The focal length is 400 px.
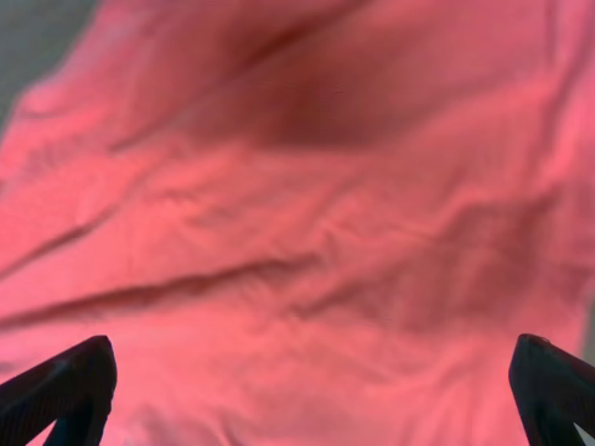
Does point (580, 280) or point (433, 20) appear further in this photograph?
point (433, 20)

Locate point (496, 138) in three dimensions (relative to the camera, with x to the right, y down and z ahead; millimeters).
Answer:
(131, -56, 260)

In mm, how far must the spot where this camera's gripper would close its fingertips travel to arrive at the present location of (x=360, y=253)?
175

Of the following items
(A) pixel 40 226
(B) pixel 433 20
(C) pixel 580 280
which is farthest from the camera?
(A) pixel 40 226

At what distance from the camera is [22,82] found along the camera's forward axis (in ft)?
0.999

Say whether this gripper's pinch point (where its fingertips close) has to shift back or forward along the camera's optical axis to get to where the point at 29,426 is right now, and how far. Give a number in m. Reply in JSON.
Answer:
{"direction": "back", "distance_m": 0.025}

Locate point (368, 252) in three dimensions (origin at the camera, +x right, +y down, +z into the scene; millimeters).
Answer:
(47, 19, 264)

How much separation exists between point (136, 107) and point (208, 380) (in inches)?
7.80

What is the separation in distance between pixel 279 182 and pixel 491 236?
143mm

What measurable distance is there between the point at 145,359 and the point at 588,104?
0.340 metres

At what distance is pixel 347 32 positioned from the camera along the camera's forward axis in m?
0.277

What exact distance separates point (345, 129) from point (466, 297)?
13.6cm

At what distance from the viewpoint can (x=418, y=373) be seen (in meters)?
0.254

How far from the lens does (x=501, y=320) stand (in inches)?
9.86

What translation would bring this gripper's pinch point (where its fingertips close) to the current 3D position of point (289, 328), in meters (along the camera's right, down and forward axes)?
(-0.008, 0.035, 0.171)

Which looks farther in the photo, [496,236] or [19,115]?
[19,115]

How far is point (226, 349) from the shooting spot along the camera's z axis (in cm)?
26.9

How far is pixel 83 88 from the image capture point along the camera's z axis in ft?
0.978

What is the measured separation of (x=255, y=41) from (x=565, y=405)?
0.277 m

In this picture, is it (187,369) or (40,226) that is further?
(40,226)

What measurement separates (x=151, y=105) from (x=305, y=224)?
5.53 inches

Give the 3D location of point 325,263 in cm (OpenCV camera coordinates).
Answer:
(1.9, 2.7, 26.6)

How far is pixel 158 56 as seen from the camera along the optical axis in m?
0.293

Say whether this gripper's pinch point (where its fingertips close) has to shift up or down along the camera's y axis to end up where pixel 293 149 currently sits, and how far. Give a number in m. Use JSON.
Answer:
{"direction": "up", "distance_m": 0.085}

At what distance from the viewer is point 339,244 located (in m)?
0.266

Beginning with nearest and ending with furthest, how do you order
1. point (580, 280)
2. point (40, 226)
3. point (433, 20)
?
point (580, 280), point (433, 20), point (40, 226)

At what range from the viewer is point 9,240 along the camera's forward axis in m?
0.295
